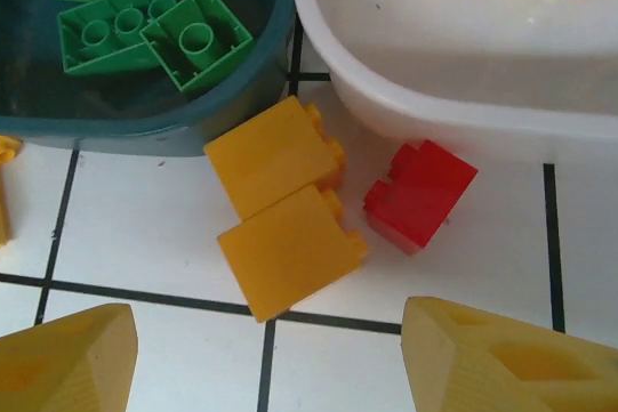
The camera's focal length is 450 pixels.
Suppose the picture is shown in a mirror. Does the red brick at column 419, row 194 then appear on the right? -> No
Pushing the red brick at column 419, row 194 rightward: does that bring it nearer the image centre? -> No
